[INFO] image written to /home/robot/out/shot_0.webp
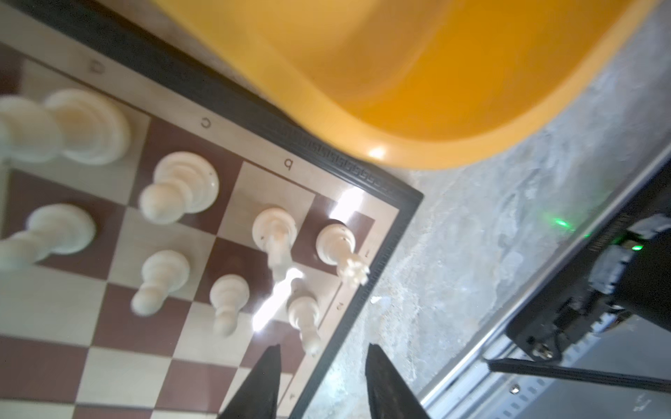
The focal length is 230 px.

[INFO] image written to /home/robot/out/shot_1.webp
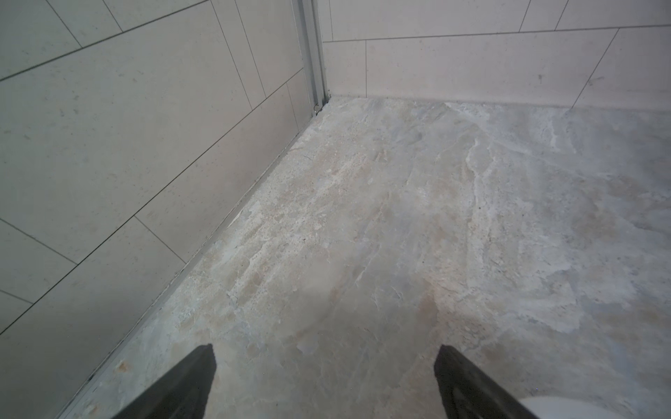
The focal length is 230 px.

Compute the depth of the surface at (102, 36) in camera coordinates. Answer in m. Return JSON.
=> {"value_m": 0.200}
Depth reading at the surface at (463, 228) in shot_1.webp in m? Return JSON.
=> {"value_m": 0.224}
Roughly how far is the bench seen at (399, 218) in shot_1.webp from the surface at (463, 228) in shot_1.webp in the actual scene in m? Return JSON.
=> {"value_m": 0.060}
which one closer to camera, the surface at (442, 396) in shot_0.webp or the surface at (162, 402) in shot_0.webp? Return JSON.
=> {"value": "surface at (162, 402) in shot_0.webp"}
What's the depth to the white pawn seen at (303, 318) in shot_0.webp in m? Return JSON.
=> {"value_m": 0.110}
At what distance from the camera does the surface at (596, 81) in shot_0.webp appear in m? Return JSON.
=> {"value_m": 0.133}
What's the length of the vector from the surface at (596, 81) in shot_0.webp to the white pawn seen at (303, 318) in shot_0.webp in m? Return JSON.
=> {"value_m": 0.203}
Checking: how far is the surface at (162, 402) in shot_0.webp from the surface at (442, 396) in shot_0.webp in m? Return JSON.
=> {"value_m": 0.213}
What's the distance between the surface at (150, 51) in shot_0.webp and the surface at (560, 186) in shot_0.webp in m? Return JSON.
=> {"value_m": 0.227}
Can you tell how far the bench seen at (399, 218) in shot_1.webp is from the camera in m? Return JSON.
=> {"value_m": 0.244}
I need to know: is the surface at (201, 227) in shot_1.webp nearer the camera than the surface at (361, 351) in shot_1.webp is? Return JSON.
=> {"value": false}
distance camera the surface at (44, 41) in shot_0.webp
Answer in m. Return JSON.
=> {"value_m": 0.066}
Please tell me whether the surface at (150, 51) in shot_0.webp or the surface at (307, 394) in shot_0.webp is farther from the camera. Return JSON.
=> {"value": "surface at (307, 394) in shot_0.webp"}
